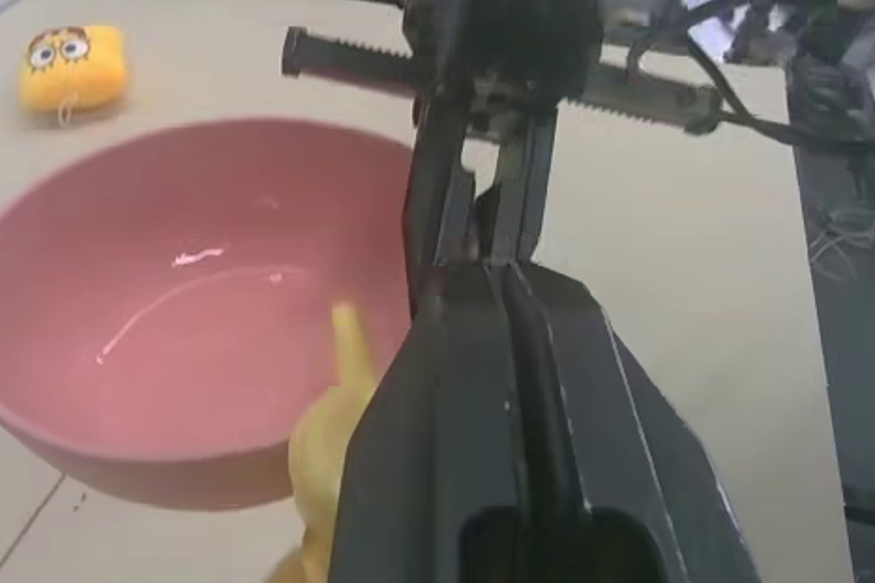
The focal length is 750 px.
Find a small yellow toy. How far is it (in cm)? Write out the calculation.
Position in the image: (70, 68)
Opposite edges: (73, 27), (73, 115)
Apparent size = 115 - 27 = 88 px
True size ≈ 6.9 cm
Distance = focal length * true size / apparent size = 750 * 6.9 / 88 = 58.8 cm
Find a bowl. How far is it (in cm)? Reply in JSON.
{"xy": [169, 330], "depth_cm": 23.7}
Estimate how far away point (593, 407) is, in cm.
6.4
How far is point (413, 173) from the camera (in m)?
0.181
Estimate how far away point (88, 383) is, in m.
0.219
